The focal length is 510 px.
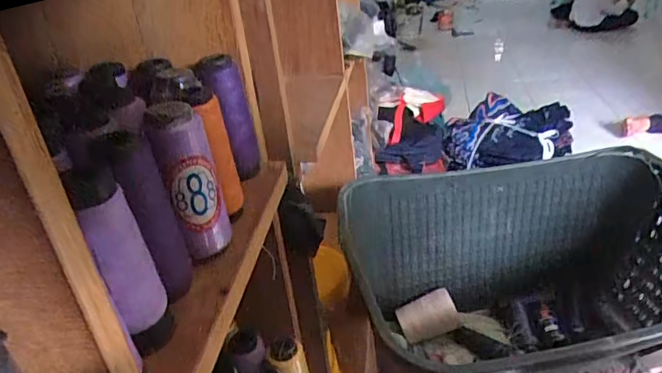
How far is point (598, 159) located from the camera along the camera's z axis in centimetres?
89.1

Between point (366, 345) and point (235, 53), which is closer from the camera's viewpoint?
point (235, 53)

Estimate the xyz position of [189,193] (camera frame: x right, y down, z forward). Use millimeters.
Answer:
(-99, 5, 360)

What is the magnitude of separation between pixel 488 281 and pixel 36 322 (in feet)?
3.17

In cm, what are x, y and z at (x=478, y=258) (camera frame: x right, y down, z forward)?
(29.4, 14.4, 102.2)

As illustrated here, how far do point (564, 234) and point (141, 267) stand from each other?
0.89 metres

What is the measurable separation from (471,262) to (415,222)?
169 mm

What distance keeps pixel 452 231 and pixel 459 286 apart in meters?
0.15

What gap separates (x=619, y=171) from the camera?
0.90 meters

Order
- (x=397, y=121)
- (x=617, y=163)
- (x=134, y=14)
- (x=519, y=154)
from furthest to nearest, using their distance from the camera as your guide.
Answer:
(x=519, y=154)
(x=397, y=121)
(x=617, y=163)
(x=134, y=14)

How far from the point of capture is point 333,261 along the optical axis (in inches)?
35.46

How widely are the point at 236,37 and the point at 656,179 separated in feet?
2.65

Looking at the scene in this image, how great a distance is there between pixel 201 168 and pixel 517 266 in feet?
2.75

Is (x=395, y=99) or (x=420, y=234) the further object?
(x=395, y=99)

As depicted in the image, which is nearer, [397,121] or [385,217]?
[385,217]

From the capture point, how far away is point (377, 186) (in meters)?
0.86

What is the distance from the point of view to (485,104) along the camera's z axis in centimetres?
202.4

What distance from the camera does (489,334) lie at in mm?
958

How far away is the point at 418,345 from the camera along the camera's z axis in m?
0.97

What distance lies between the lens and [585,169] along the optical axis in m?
0.90

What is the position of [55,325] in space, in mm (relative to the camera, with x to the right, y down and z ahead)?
(-110, 56, 206)

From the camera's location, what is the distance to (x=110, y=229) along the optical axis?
28.3 centimetres

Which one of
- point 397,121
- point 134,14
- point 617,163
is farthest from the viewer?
point 397,121
